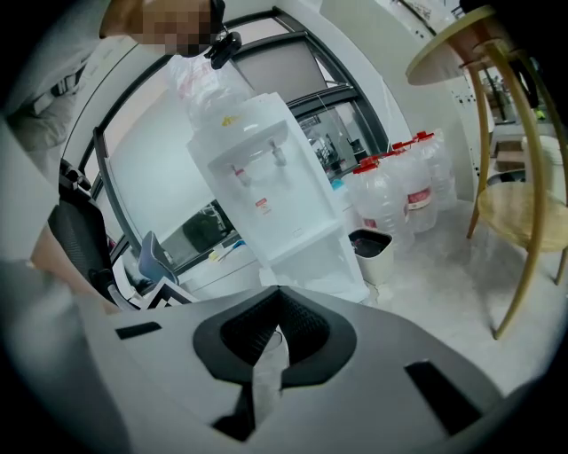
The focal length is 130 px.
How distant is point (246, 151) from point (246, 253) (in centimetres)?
58.3

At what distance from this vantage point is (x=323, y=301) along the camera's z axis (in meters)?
0.078

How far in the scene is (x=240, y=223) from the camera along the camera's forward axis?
365 mm

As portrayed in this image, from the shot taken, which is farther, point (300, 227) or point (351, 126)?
point (351, 126)

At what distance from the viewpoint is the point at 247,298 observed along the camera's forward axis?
0.082 m

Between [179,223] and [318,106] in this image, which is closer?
[318,106]

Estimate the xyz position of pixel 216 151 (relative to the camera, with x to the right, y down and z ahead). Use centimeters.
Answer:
(-17.1, -18.9, 30.7)

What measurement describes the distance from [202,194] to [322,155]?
1.102m

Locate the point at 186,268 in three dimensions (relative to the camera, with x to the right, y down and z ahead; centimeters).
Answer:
(-90.2, 42.9, 107.7)

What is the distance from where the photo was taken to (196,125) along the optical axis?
35.6cm

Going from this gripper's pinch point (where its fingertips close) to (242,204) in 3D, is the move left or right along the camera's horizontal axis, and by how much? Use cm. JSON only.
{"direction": "left", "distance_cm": 10.6}

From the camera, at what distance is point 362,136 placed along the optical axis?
108.8cm

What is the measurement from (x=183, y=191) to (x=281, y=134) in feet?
3.485

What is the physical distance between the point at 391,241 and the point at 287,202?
0.461m

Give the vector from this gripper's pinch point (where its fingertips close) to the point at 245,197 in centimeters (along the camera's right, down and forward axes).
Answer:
(-9.9, -12.8, 26.8)

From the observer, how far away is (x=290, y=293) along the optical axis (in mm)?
94

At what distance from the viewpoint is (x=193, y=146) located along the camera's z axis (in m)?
0.298

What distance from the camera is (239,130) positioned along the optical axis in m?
0.300

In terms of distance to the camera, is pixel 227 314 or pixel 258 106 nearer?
pixel 227 314

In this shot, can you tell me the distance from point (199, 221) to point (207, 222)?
0.077 meters

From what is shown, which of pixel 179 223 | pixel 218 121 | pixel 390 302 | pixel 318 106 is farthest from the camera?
pixel 179 223

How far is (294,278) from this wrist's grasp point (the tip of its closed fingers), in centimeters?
46.7

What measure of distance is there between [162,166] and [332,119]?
1.586 meters

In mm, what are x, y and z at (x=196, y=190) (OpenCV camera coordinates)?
(-712, -274, 989)

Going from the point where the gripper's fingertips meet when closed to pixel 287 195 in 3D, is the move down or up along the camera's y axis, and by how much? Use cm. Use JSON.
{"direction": "up", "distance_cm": 13.4}

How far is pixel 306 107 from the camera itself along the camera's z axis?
843mm

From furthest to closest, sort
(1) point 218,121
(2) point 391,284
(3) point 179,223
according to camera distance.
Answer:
1. (3) point 179,223
2. (2) point 391,284
3. (1) point 218,121
